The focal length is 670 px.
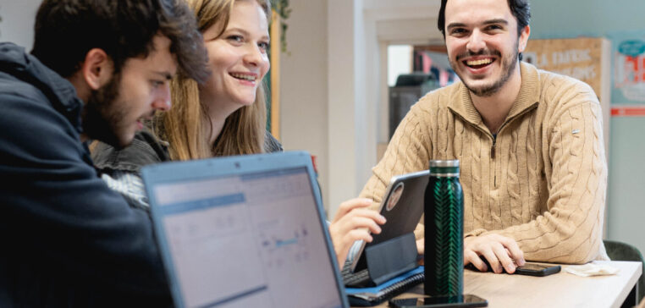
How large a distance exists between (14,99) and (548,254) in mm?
1309

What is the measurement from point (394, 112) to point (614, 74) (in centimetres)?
168

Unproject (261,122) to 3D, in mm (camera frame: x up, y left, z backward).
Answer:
(96, 182, -2014)

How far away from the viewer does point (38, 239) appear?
1.02 m

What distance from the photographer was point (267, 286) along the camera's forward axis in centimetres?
91

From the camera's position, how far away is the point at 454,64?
2055mm

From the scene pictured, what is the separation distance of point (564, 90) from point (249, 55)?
94cm

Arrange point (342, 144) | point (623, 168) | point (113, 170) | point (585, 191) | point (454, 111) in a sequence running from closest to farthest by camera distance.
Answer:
point (113, 170)
point (585, 191)
point (454, 111)
point (623, 168)
point (342, 144)

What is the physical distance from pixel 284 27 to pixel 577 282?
3963 mm

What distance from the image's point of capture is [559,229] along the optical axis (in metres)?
1.73

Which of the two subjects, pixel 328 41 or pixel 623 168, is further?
pixel 328 41

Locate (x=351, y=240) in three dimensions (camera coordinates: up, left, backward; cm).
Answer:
(-16, -5, -125)

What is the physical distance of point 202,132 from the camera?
5.83 feet

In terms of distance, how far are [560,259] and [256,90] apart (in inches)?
38.1

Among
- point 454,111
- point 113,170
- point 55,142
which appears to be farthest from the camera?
point 454,111

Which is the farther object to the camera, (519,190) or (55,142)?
(519,190)

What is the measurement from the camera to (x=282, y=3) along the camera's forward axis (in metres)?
5.11

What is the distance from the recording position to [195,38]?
1306 millimetres

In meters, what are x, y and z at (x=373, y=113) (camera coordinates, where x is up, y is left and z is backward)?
(0.33, -0.41, -5.41)

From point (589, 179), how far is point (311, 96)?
3.68 m

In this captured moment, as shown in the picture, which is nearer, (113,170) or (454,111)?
(113,170)

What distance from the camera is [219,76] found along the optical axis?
179 centimetres

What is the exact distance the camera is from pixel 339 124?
5156 millimetres
